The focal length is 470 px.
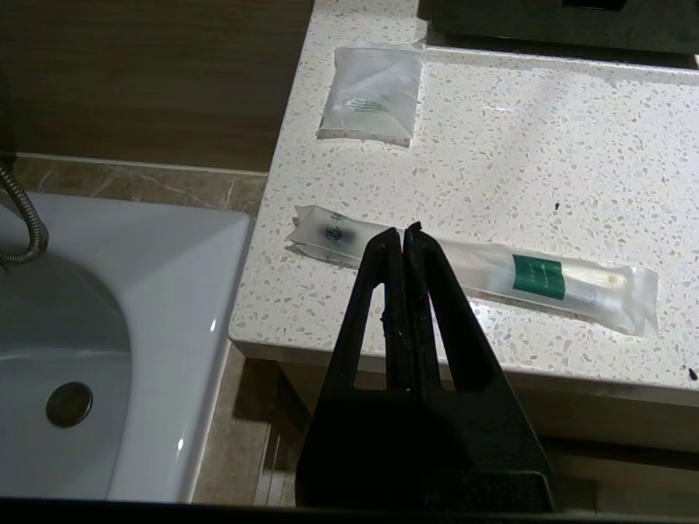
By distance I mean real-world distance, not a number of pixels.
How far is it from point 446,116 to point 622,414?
22.9 centimetres

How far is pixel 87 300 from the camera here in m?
0.68

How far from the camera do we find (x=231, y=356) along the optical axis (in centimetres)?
51.8

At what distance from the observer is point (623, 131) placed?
32.5 centimetres

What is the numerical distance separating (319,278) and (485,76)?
0.21 meters

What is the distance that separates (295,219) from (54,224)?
43.4cm

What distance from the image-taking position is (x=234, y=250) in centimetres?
55.6

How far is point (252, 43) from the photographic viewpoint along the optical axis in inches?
17.81

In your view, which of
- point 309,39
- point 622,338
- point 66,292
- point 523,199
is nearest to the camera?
point 622,338

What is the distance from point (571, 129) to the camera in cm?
32.7

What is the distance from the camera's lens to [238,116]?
1.789 feet

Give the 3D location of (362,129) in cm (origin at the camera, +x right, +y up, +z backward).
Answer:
(0.9, 8.9, -31.9)

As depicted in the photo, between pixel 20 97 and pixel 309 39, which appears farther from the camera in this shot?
pixel 20 97

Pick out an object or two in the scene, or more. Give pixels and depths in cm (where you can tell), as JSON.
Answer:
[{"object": "green label", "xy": [539, 278], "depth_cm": 25.7}, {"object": "toilet", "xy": [41, 349], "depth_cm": 91.3}, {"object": "small clear sachet", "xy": [370, 102]}]

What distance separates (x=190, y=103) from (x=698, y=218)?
491 millimetres

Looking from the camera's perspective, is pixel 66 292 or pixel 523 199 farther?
pixel 66 292

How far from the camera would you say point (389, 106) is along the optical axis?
1.047ft

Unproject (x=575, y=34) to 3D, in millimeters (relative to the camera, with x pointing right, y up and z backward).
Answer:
(165, 166, -341)
